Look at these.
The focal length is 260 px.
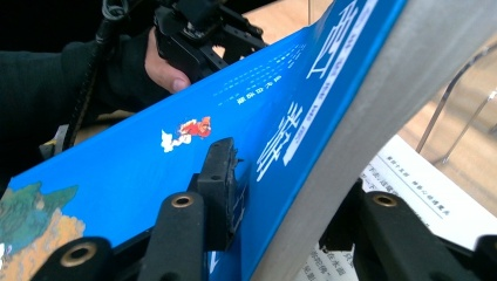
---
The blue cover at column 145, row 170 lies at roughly 160 mm from the camera.
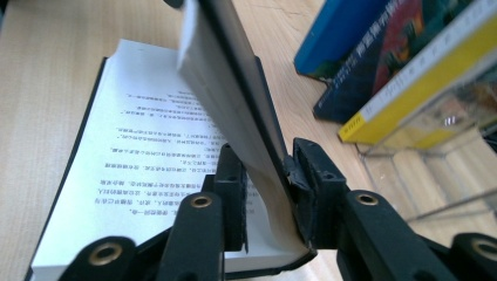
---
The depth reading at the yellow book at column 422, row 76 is 205 mm.
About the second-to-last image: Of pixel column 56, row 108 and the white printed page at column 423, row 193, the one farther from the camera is pixel column 56, row 108.
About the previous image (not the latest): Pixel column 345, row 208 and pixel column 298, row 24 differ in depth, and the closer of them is pixel column 345, row 208.
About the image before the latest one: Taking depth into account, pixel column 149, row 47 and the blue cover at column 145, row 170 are 147 mm apart.
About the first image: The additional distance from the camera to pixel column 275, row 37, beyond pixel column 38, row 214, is 286 mm.
